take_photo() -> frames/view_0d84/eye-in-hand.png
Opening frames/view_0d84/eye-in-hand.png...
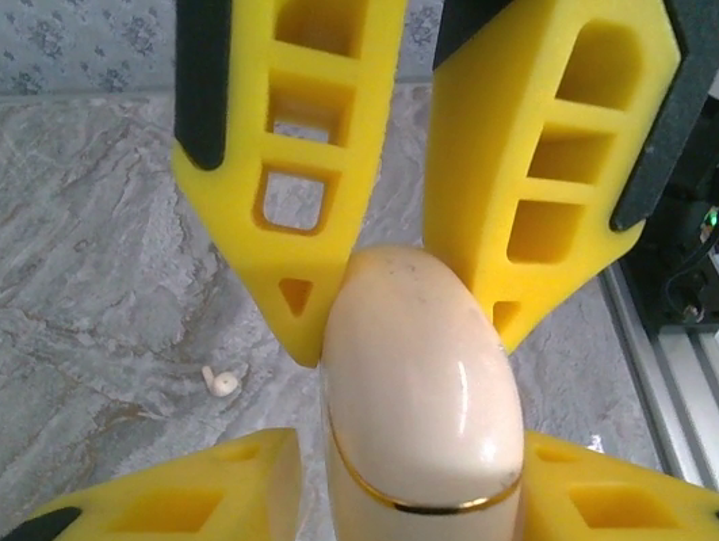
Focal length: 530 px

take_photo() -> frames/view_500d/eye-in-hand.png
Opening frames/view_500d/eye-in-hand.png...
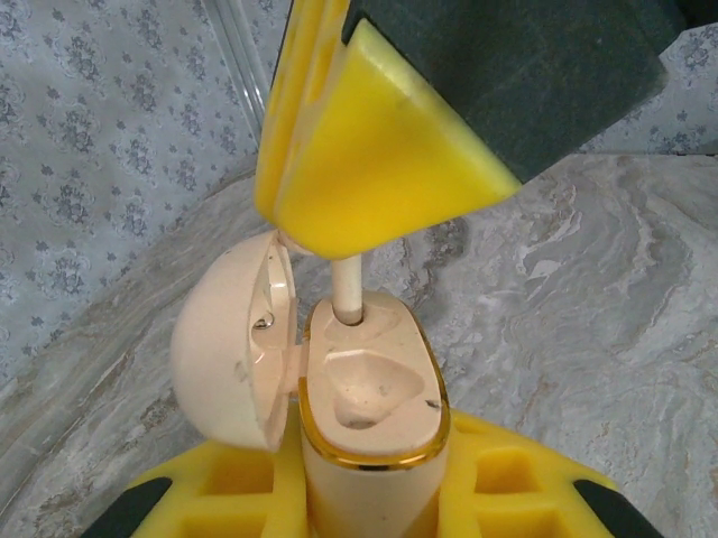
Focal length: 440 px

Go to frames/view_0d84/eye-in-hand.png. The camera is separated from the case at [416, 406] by 6.1 centimeters.
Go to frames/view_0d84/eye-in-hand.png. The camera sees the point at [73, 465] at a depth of 34.8 centimeters.
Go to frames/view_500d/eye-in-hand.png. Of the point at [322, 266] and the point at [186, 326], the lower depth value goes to the point at [186, 326].
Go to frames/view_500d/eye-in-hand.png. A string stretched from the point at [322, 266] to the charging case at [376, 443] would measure 44.5 centimeters.
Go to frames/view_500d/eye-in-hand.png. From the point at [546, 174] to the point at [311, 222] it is 55.7 centimeters.
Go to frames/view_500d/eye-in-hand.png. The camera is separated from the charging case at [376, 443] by 5.6 centimeters.
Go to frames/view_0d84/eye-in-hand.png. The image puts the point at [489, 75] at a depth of 7.6 centimeters.
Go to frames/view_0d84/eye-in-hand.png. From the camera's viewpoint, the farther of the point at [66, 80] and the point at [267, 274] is the point at [66, 80].
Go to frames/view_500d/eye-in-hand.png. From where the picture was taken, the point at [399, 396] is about 6.6 centimeters away.
